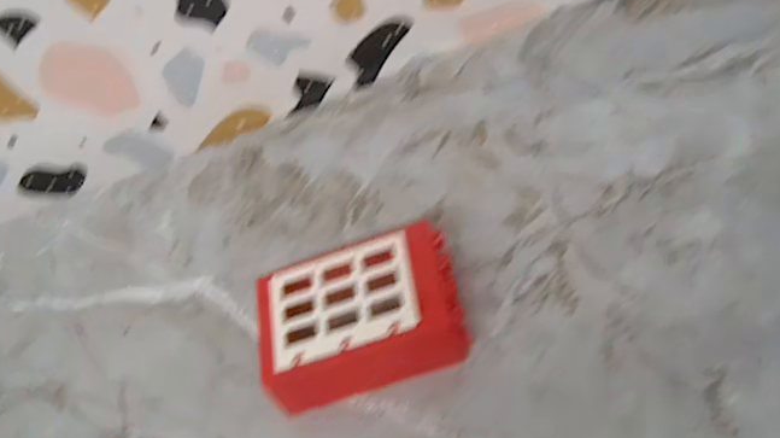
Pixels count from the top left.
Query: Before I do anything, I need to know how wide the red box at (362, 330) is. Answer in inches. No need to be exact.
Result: About 3in, judging by the image.
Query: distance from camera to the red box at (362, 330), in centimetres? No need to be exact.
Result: Roughly 39cm.
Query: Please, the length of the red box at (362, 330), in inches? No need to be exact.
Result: around 4in
